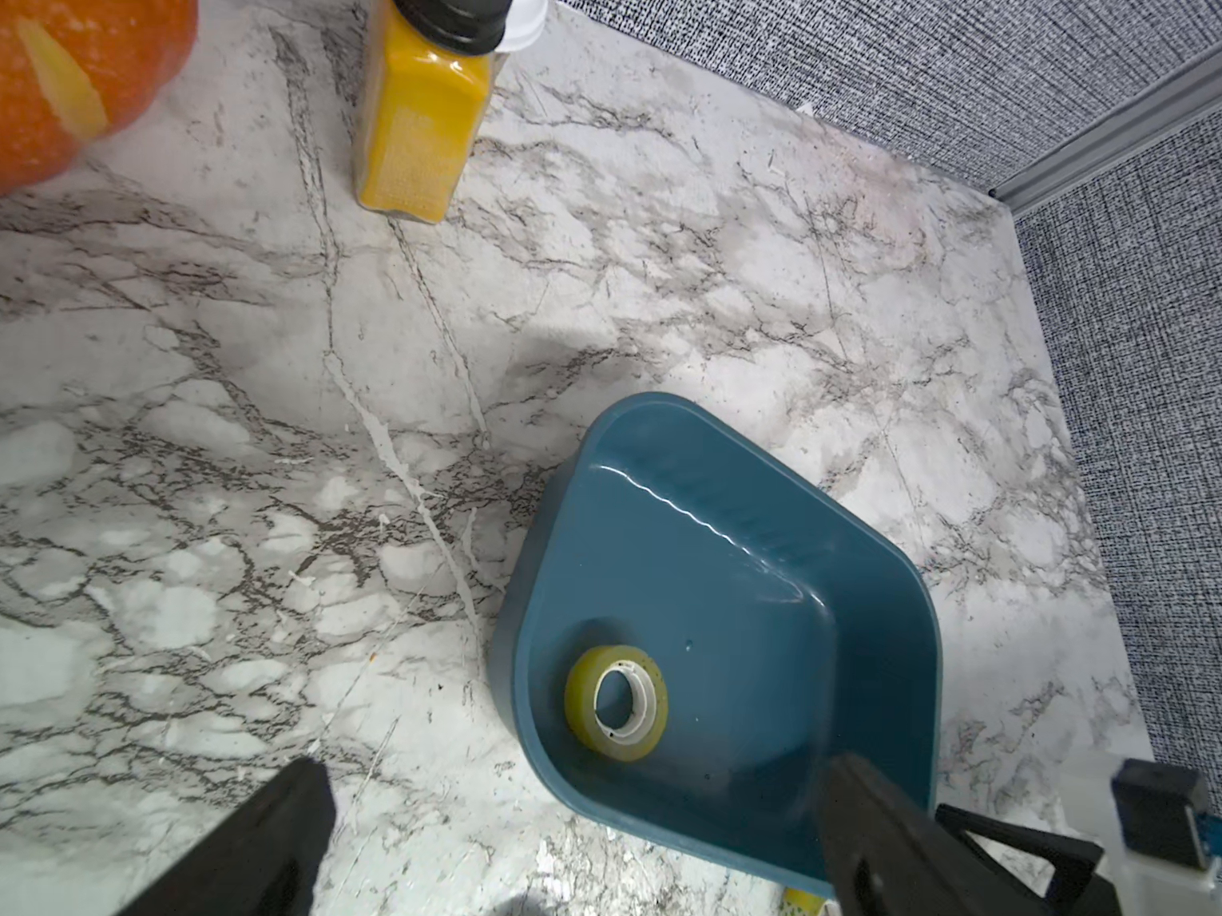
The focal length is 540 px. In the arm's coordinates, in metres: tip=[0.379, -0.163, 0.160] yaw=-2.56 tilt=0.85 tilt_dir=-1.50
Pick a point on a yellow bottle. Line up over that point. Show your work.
Yellow bottle: at (434, 32)
Spot straight below the gripper: (391, 694)
Offset right in the picture: about -0.021 m (as if seen from straight overhead; perspective puts the point's pixel right of the landing spot)
Offset up in the picture: about 0.203 m
Picture right, in the arm's axes = (cos(yaw), sin(yaw)) = (cos(-2.56), sin(-2.56)) = (-0.836, -0.549)
Picture up, in the arm's axes = (-sin(yaw), cos(yaw)) = (0.549, -0.836)
Move = offset right * picture right + offset up * picture up = -0.021 * (-0.836, -0.549) + 0.203 * (0.549, -0.836) = (0.129, -0.158) m
Goal = tip + move = (0.379, -0.163) + (0.129, -0.158) = (0.508, -0.321) m
Distance to move = sqrt(0.129^2 + (-0.158)^2) = 0.204 m
Lined up to begin with (within 0.02 m)? 0.204 >= 0.02, so no
